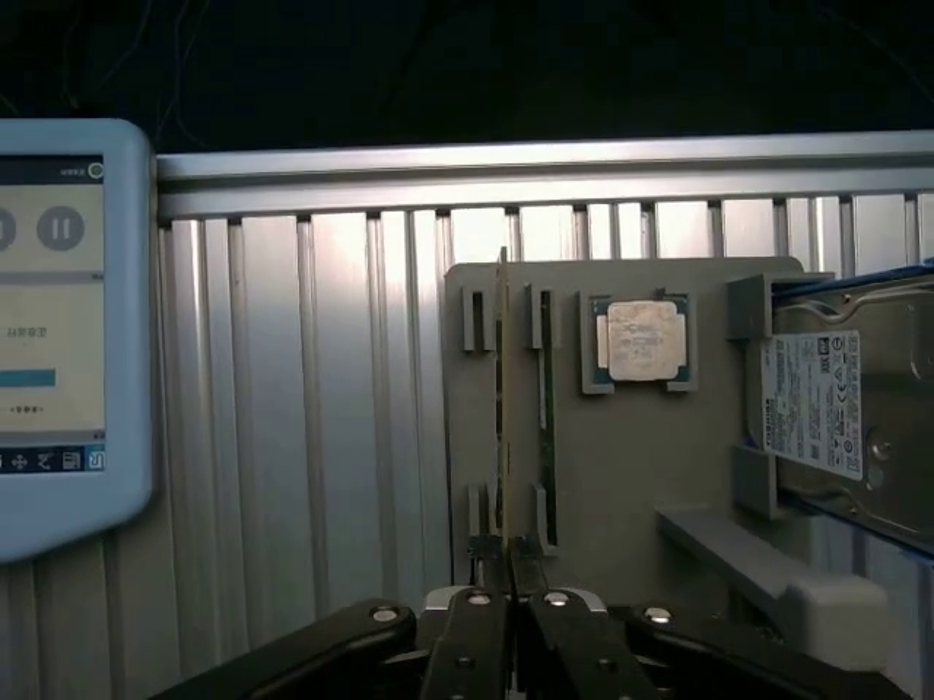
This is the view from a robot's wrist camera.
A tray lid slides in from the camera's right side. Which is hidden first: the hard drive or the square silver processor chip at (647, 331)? the hard drive
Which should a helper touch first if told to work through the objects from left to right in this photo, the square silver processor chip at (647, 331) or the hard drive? the square silver processor chip
